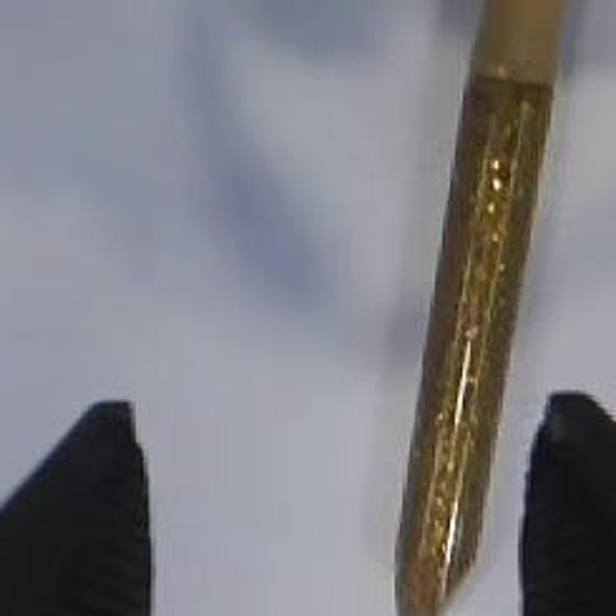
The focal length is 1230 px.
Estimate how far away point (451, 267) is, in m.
0.200
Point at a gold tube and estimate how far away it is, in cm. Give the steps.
Pixel: (499, 132)
Endpoints: (442, 247), (524, 260)
Size in the image = √((524 - 442)² + (260 - 247)²) = 83 px
Physical size ≈ 1.3 cm
Depth = focal length × physical size / size in the image = 1230 × 1.3 / 83 = 19.3 cm
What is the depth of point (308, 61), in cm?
21.0
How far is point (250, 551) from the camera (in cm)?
23.0
